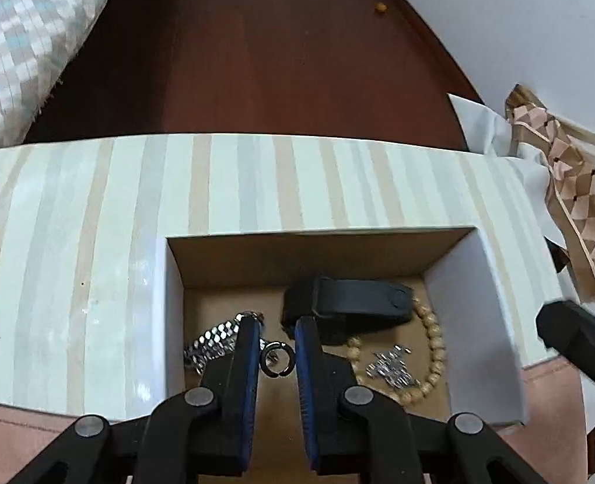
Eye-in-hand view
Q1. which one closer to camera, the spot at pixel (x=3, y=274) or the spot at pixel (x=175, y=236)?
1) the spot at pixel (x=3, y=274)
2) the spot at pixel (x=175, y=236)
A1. 2)

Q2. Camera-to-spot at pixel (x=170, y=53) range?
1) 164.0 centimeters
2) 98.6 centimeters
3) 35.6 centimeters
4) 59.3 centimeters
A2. 2)

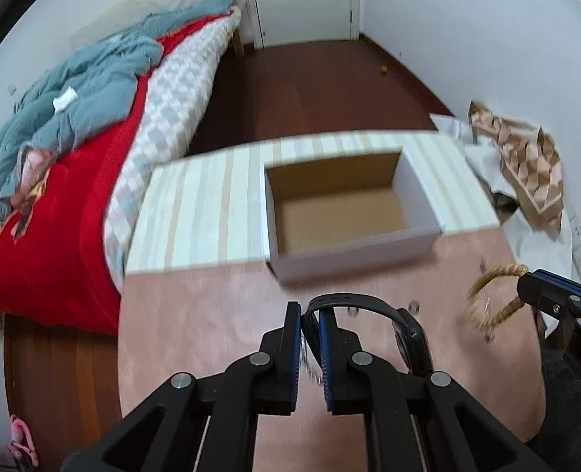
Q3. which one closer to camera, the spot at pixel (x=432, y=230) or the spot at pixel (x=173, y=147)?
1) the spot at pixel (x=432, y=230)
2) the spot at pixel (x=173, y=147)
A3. 1)

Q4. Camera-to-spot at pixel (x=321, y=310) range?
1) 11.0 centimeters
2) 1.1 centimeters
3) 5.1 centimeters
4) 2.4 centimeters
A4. 1)

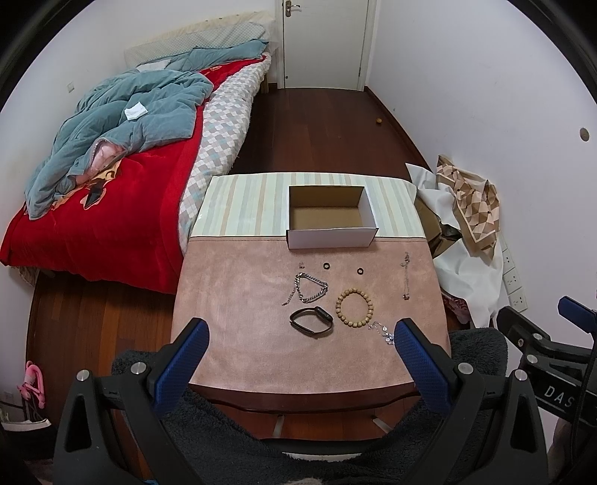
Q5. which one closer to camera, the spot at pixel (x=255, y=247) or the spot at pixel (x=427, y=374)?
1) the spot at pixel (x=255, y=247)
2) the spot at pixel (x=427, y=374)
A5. 2)

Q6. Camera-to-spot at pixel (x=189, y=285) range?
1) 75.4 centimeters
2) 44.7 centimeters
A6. 2)

